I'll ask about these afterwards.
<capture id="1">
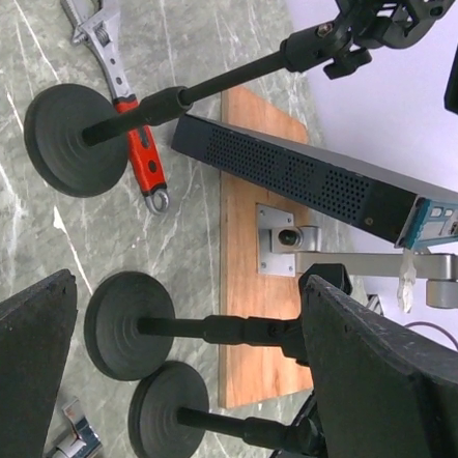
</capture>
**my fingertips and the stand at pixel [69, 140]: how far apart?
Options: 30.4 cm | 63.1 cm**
30.4 cm

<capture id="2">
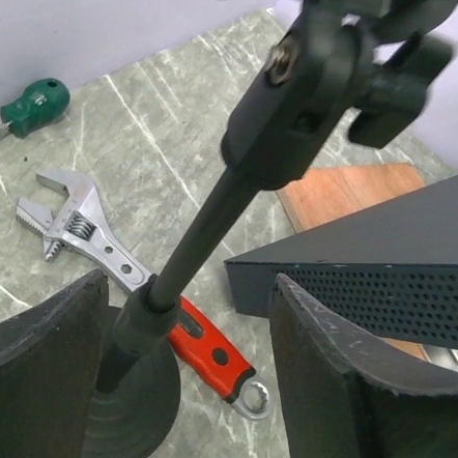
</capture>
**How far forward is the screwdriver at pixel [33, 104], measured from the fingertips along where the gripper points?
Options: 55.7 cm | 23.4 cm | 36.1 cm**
23.4 cm

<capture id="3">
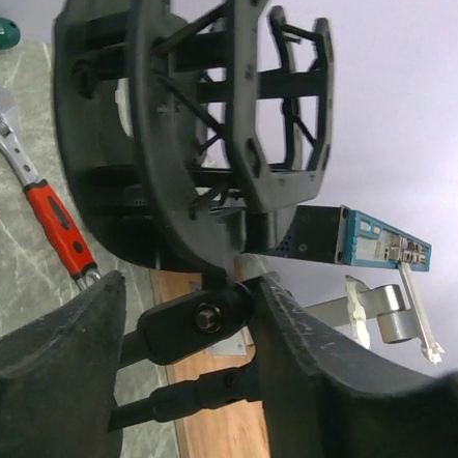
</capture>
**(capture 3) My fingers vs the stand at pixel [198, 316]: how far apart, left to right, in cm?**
Right 0.3 cm

